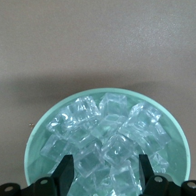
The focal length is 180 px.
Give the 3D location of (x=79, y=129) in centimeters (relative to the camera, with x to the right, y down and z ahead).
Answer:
(-1.6, 2.8, 16.3)

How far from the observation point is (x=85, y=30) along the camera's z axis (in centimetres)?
17.7

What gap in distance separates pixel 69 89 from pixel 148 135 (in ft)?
0.306

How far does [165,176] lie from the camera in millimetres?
120

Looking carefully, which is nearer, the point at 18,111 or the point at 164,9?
the point at 164,9

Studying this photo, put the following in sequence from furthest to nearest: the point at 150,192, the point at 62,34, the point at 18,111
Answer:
the point at 18,111 > the point at 62,34 > the point at 150,192

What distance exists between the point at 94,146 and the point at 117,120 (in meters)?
0.034

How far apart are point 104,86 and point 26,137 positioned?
104mm

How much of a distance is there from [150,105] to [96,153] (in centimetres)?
7.0

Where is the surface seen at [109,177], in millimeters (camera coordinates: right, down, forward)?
(11, 75, 167)

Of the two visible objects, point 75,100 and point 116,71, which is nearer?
point 75,100

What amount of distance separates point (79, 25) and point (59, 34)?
0.073 ft

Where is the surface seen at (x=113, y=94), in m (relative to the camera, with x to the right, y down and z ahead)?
(0.013, -0.002, 0.144)

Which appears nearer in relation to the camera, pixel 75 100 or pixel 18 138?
pixel 75 100

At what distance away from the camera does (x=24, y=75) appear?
0.629 ft

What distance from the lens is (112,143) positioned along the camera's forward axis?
165mm

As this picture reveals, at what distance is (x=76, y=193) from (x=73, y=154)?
37 millimetres

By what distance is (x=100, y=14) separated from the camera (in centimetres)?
17.3

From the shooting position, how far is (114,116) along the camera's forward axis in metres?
0.158

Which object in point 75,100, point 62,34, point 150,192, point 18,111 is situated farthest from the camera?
point 18,111

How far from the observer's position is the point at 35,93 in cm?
19.5

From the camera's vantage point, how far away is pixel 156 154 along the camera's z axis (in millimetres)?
159

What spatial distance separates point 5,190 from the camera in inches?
4.26
